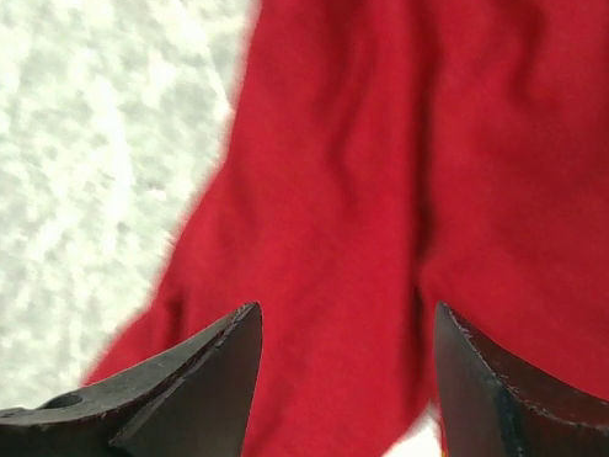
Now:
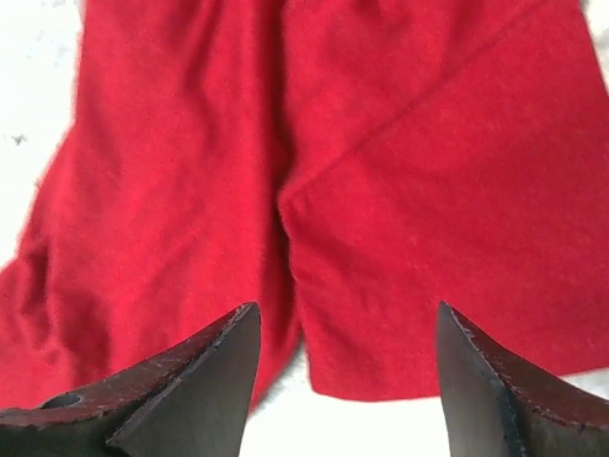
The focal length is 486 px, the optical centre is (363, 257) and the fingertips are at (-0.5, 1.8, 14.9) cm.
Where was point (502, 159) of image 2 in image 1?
out of view
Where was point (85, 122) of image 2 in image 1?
[228, 185]
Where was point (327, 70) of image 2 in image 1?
[474, 153]
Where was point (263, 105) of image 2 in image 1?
[408, 181]
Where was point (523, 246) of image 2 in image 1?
out of view
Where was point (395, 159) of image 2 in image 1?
[540, 245]
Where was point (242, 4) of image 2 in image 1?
[392, 84]
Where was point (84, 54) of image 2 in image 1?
[235, 123]
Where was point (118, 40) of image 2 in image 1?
[268, 111]
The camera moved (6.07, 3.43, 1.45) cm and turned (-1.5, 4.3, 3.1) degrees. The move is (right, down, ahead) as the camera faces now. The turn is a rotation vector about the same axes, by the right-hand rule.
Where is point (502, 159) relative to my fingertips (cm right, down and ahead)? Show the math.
In image 1: out of view, so can't triangulate
Estimated depth ≈ 24.9 cm
Right of the camera = (x - centre x) * depth / focal length = (502 - 363) * 24.9 / 486 = 7.1 cm
Down from the camera = (y - centre y) * depth / focal length = (159 - 257) * 24.9 / 486 = -5.0 cm
Offset = (right, down, depth) - fingertips = (7.1, -5.0, 24.9) - (-0.5, 1.8, 14.9) = (7.6, -6.8, 10.0) cm
Would closing now pinch that exact spot? no
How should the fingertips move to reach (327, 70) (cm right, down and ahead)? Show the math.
In image 1: (474, 153)
Lens distortion: small
With the camera's turn undone = (474, 153) rotated by (1.5, -4.3, -3.1) degrees = (431, 136)
Parallax in x = 431 - 327 = 104 px
Pixels from centre = 431 - 363 = 68 px
Depth = (focal length * move right - pixels from centre * move ahead) / parallax = (486 * 6.07 - 68 * 1.45) / 104 = (2950.02 - 98.6) / 104 = 2851.42 / 104 = 27.4 cm
Right of the camera = (x - centre x) * depth / focal length = (327 - 363) * 27.4 / 486 = -2.0 cm
Down from the camera = (y - centre y) * depth / focal length = (70 - 257) * 27.4 / 486 = -10.5 cm
Offset = (right, down, depth) - fingertips = (-2.0, -10.5, 27.4) - (-0.5, 1.8, 14.9) = (-1.5, -12.3, 12.5) cm
Would closing now pinch that exact spot? no
